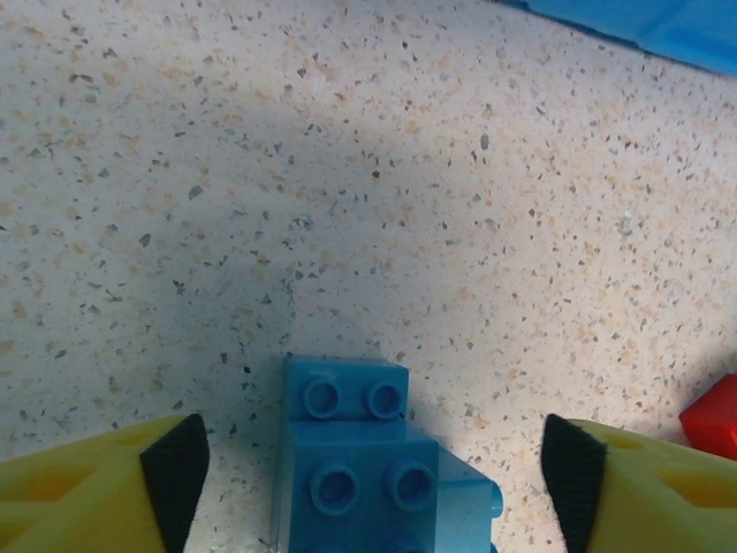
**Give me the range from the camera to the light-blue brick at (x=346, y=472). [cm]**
9.7 centimeters

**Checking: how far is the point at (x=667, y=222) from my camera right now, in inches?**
6.8 inches

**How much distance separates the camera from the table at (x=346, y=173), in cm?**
13.9 centimeters

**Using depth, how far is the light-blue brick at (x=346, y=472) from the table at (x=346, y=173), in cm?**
8.6 centimeters

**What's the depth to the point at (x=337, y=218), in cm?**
13.7 centimeters

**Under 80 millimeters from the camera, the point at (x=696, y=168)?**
nope

